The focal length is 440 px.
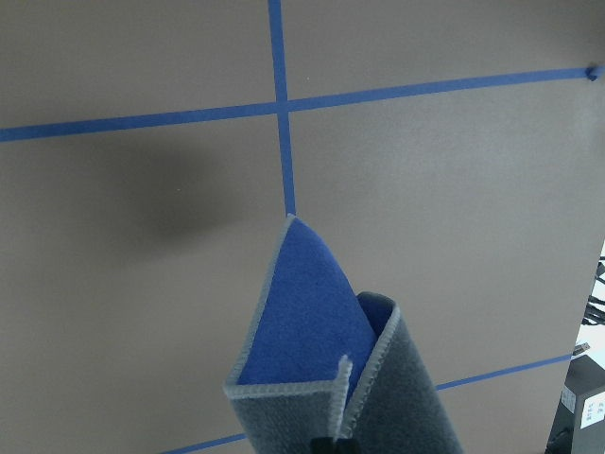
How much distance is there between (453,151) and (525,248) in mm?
172

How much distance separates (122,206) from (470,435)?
59.5 centimetres

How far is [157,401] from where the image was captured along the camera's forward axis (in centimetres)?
49.0

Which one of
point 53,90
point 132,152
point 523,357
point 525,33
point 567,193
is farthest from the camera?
point 523,357

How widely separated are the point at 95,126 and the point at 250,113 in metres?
0.127

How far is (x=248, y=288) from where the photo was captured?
1.502ft

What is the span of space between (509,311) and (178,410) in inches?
16.83

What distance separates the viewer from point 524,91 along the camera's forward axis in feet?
1.440

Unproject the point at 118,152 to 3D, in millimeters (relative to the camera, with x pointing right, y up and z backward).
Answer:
(-155, 65, -370)

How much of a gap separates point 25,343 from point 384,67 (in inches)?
16.79

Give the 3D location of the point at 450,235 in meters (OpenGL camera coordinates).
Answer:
(0.165, -0.007, -0.493)

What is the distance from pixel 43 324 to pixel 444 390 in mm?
496

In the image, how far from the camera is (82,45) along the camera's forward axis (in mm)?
331

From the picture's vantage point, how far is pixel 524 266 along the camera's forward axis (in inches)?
21.28

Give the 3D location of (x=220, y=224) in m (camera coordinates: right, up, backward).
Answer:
(-0.079, 0.005, -0.420)

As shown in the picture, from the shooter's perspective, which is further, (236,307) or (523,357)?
(523,357)

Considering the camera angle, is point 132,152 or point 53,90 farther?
point 132,152

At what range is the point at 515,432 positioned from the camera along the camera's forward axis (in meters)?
0.688

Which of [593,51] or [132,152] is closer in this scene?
[132,152]

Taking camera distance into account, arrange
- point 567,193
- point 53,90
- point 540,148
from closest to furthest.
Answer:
point 53,90, point 540,148, point 567,193

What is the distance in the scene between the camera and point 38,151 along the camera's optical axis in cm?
35.5

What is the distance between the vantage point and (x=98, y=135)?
1.183 ft

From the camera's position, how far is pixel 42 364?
436 millimetres
